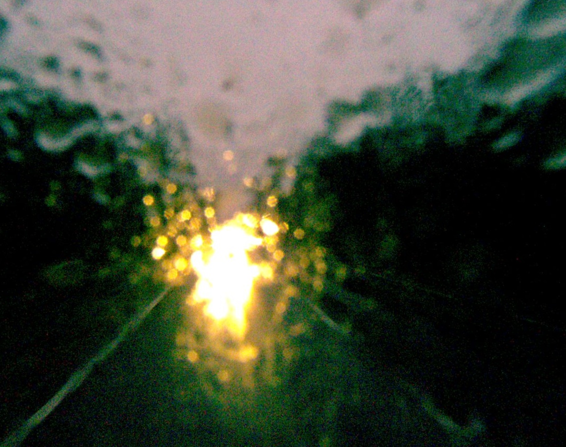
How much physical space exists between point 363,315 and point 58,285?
12.0 m

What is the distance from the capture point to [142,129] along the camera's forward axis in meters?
52.8

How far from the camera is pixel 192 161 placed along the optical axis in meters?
56.8

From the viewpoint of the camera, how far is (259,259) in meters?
26.6

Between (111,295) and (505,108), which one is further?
(505,108)

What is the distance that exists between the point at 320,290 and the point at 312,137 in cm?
5333

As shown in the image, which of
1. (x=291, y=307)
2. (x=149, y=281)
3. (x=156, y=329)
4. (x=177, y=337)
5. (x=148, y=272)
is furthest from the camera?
(x=148, y=272)

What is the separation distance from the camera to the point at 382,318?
9.12m

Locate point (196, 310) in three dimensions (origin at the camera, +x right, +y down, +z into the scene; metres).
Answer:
(-1.83, 1.84, 9.85)

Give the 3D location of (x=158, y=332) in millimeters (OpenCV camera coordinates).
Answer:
(-2091, 1834, 7793)

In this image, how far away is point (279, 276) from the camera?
16.8m

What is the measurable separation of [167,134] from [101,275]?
36.3m

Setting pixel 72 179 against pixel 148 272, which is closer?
pixel 148 272

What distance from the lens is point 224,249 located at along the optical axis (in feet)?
105

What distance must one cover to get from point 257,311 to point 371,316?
7.32 feet

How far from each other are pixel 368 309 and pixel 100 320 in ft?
18.4

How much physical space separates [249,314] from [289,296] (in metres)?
2.44

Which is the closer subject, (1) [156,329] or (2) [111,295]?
(1) [156,329]

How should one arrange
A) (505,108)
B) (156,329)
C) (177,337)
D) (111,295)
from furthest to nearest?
(505,108) → (111,295) → (156,329) → (177,337)

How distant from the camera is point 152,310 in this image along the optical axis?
9.98 metres

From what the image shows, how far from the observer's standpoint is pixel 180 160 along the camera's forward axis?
5936 cm

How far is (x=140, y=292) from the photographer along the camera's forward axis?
1424 centimetres

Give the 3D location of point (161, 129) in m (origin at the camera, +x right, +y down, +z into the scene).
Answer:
(-14.07, -10.91, 54.08)
